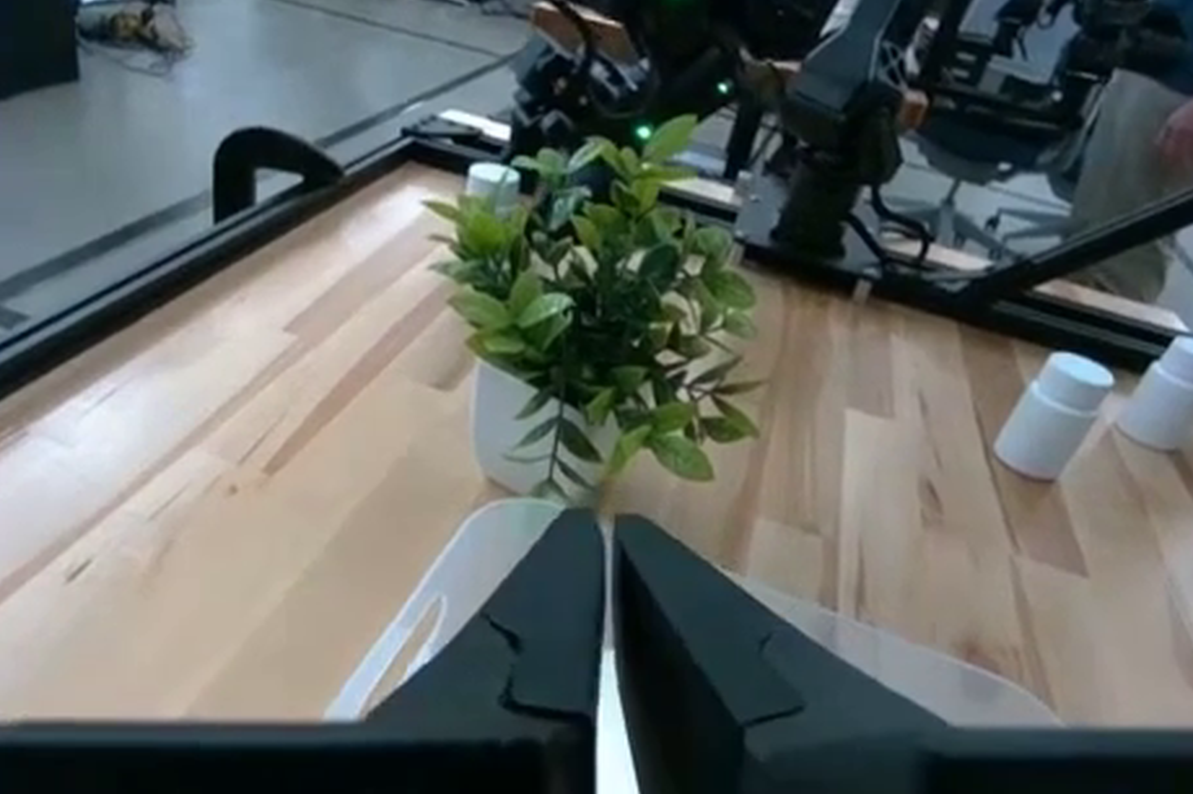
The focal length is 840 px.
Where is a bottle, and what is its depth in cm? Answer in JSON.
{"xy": [1046, 426], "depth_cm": 49.3}
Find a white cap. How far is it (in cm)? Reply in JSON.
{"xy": [1077, 380], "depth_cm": 47.8}
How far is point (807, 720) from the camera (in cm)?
5.8
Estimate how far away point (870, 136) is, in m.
0.640
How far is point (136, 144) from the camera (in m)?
2.959
